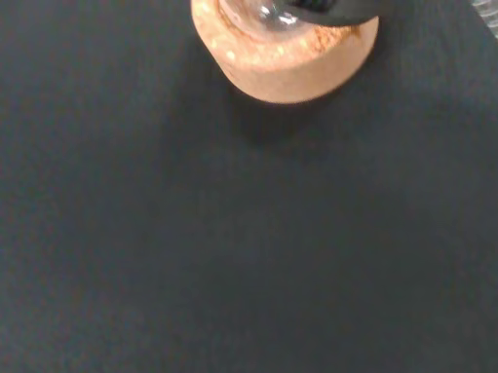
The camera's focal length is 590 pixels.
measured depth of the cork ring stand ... 24.1 centimeters
